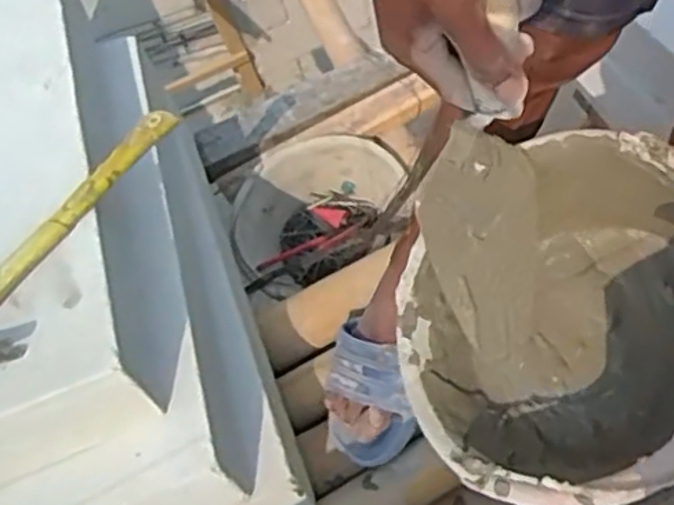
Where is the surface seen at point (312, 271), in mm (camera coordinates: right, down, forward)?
(-30, 25, 1129)

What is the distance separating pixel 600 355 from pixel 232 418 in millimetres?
359

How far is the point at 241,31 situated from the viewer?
8.976 feet

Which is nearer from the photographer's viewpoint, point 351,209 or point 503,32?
point 503,32

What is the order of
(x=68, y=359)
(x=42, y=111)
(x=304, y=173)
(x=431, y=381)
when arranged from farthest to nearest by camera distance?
1. (x=304, y=173)
2. (x=42, y=111)
3. (x=68, y=359)
4. (x=431, y=381)

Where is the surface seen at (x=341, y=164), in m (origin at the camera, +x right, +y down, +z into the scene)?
(0.010, -0.137, 1.236)

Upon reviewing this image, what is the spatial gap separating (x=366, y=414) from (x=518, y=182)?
0.442 m

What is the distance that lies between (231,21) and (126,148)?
2.092m

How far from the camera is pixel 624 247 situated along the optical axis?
597mm

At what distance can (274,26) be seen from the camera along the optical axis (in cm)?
276.3

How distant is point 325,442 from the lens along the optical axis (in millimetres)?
905

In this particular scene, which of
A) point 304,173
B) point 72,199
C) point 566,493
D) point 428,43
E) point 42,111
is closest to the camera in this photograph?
point 428,43

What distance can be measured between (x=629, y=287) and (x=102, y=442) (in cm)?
45.0

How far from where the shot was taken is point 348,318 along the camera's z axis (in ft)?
3.134

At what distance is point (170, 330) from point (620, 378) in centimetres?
40.0

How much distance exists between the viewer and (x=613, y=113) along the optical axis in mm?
951

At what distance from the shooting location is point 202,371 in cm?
76.0

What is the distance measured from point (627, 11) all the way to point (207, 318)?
503mm

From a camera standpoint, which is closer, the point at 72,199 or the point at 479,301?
the point at 479,301

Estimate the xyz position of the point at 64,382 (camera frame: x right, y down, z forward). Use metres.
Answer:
(-0.201, 0.096, 0.646)

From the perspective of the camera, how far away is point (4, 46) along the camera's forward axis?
897mm

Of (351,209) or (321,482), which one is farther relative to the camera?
(351,209)

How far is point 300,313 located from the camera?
97.2 centimetres
